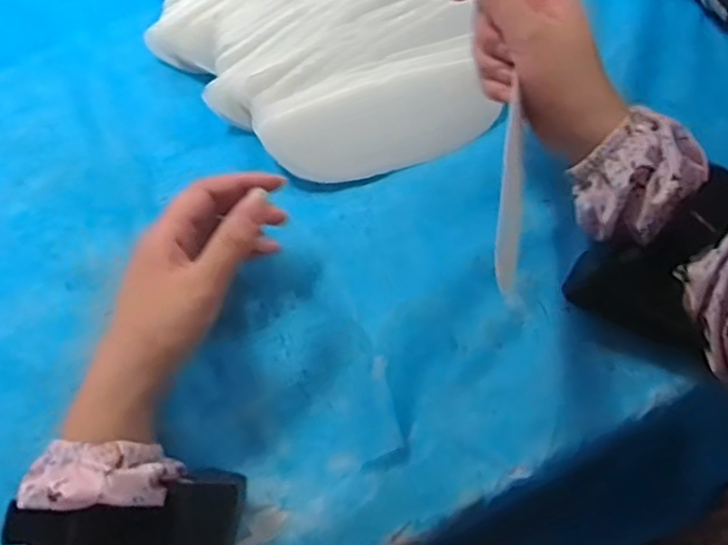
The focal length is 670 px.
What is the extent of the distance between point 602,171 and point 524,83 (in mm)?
67

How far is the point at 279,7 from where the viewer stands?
468 millimetres

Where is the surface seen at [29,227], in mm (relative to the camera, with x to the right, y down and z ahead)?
(-218, -29, 440)

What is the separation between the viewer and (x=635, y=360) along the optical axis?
1.310 feet

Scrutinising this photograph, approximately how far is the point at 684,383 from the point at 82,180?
0.40 m

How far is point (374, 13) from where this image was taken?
47.0cm

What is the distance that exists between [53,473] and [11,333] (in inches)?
5.40

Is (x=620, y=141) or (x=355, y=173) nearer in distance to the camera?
(x=620, y=141)

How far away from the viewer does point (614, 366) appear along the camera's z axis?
403 mm

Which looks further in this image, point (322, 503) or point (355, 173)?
point (355, 173)

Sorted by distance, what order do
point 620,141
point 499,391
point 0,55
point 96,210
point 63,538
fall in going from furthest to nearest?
1. point 0,55
2. point 96,210
3. point 499,391
4. point 620,141
5. point 63,538

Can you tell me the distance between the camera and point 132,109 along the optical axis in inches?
18.69

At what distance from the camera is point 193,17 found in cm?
47.0

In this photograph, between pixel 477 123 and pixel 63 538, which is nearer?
pixel 63 538

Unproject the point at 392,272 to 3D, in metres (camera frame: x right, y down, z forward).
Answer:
(0.018, 0.000, 0.421)

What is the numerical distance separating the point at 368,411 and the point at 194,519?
109mm

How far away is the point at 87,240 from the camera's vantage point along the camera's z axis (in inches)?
17.19

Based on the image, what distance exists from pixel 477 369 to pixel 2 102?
378mm

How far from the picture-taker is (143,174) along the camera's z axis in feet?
1.49

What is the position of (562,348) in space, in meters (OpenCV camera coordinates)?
(0.119, 0.046, 0.398)

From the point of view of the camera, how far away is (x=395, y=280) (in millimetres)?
418

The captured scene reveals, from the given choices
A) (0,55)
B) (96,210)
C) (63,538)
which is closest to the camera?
(63,538)

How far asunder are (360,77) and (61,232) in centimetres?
22.3
